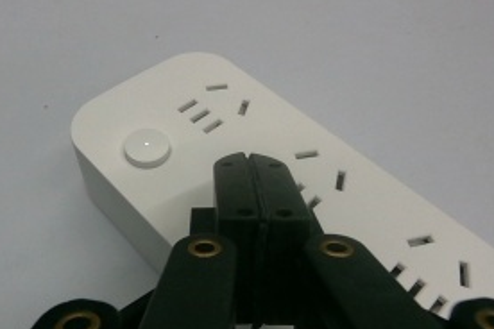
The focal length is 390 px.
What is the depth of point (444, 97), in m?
0.19
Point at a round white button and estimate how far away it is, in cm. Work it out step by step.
Location: (147, 142)
Opposite edges: (124, 148), (169, 148)
Span in pixels = 169 - 124 = 45 px
Physical span ≈ 1.4 cm
Depth = focal length * physical span / span in pixels = 390 * 1.4 / 45 = 12.1 cm
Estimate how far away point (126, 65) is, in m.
0.19
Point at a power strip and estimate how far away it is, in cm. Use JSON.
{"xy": [190, 113], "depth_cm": 13.1}
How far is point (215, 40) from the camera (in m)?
0.21
